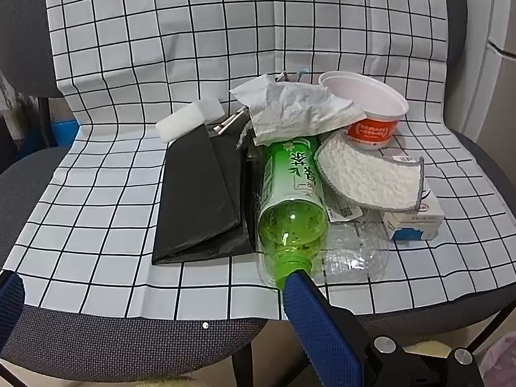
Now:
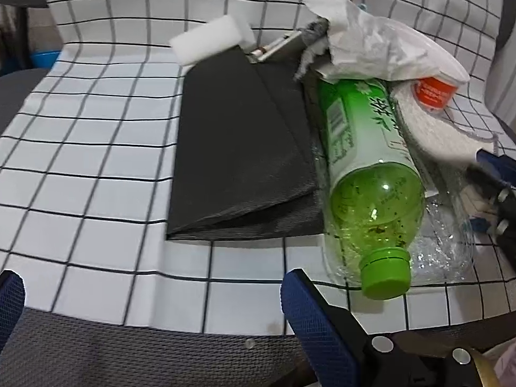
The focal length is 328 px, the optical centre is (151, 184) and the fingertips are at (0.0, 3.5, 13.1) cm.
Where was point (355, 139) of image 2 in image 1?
[272, 186]
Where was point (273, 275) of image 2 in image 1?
[222, 282]
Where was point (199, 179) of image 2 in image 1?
[172, 224]
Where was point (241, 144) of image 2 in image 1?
[197, 199]
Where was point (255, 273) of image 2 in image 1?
[210, 281]
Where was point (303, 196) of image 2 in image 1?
[232, 228]
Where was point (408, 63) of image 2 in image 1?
[331, 117]
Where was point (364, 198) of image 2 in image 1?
[277, 226]
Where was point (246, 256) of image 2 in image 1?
[205, 271]
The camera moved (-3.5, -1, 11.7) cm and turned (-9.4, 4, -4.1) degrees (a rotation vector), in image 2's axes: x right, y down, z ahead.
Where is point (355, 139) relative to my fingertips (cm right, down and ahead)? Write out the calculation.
In image 1: (272, 186)
Lens distortion: too large to triangulate
Estimated depth ≈ 17.6 cm
Right of the camera ≈ 12.8 cm
Down from the camera ≈ -2.8 cm
From the fingertips = (right, down, depth) - fingertips = (12.8, -2.8, 17.6) - (0.0, 3.5, 13.1) = (12.8, -6.3, 4.5) cm
Between the fingers? no
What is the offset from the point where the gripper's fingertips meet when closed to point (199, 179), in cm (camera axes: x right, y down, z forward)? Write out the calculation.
In image 1: (172, 224)
Lens distortion: small
Corrected for the turn = (172, 224) rotated by (9.4, -4, 4.1) degrees = (148, 171)
Parallax in x = 148 - 199 = -51 px
Pixels from centre = 148 - 151 = -3 px
Depth = (focal length × move right - pixels from centre × move ahead) / parallax = (328 × (-3.5) - (-3) × 11.7) / (-51) = (-1148 - (-35.1)) / (-51) = -1112.9 / (-51) = 21.8 cm
Right of the camera = (x - centre x) × depth / focal length = (199 - 151) × 21.8 / 328 = 3.2 cm
Down from the camera = (y - centre y) × depth / focal length = (179 - 184) × 21.8 / 328 = -0.3 cm
From the fingertips = (right, down, depth) - fingertips = (3.2, -0.3, 21.8) - (0.0, 3.5, 13.1) = (3.2, -3.8, 8.7) cm
Between the fingers? no
